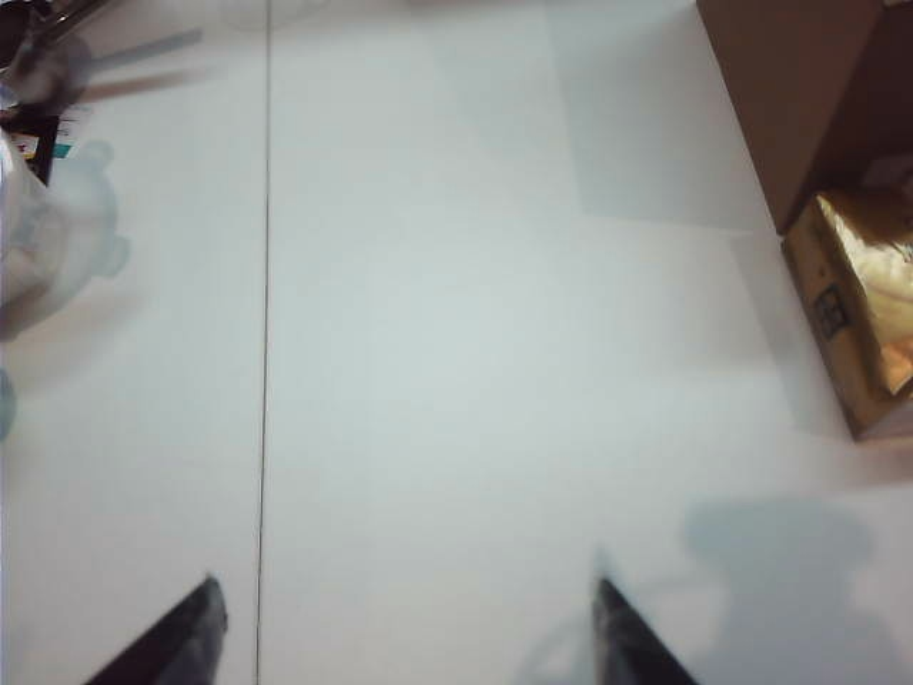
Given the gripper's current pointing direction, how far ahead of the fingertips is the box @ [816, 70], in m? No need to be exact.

0.31 m.

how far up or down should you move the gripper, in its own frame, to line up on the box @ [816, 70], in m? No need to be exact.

Up 0.04 m.

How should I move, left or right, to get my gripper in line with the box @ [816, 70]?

Right.

